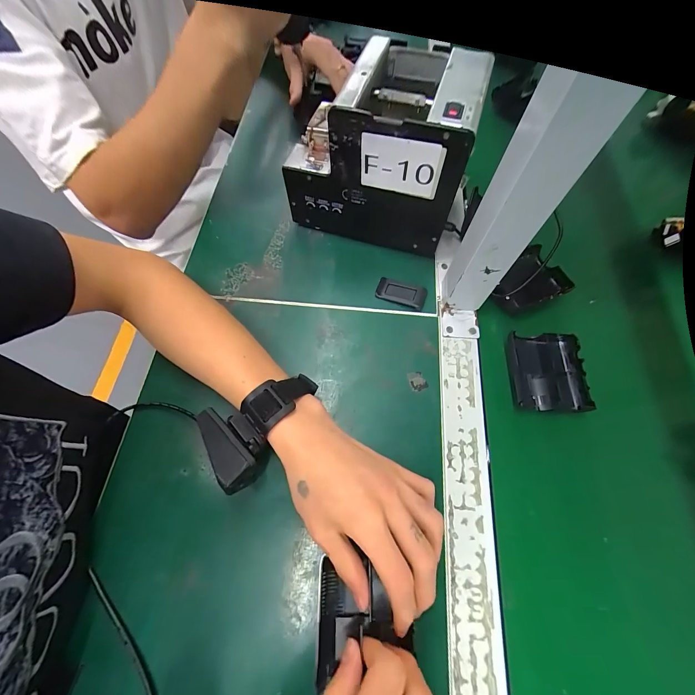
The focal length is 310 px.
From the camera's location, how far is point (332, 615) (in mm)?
227

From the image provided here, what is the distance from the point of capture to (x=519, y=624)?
0.858 feet

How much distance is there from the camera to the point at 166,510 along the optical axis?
27.0cm

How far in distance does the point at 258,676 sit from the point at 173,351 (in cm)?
26.1

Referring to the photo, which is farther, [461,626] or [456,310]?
[456,310]

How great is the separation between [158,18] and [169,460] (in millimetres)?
617

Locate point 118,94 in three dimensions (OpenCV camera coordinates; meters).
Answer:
(-0.301, -0.333, 0.410)

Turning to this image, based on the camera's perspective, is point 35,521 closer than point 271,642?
Yes

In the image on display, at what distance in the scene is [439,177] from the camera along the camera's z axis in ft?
0.943

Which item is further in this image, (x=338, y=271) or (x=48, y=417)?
(x=338, y=271)

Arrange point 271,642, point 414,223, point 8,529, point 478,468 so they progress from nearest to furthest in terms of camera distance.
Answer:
point 8,529 < point 271,642 < point 478,468 < point 414,223

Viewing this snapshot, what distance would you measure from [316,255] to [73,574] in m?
0.360

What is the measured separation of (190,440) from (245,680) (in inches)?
7.20

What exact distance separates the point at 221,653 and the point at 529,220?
0.392 metres

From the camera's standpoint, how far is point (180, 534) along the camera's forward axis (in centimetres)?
26.5

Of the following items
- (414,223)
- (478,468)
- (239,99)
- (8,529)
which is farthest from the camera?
(239,99)

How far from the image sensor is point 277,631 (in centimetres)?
23.7

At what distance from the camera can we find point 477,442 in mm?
294

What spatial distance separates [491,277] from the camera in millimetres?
294

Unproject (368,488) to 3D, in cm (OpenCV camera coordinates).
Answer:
(1.5, 10.1, 22.3)

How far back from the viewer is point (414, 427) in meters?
0.301

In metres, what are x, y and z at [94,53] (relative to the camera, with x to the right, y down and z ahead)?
(-0.305, -0.354, 0.376)

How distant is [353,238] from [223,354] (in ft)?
0.712
